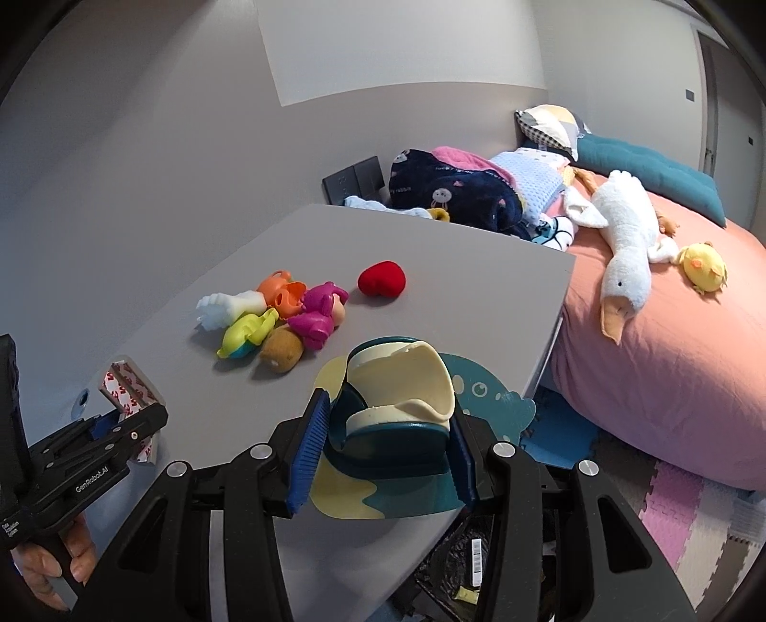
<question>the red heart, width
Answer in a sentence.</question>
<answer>Side to side, the width of the red heart is about 4.7 centimeters.</answer>
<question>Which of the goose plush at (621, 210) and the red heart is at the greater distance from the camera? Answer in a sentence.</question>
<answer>Of the two, the goose plush at (621, 210) and the red heart, the farther is the goose plush.</answer>
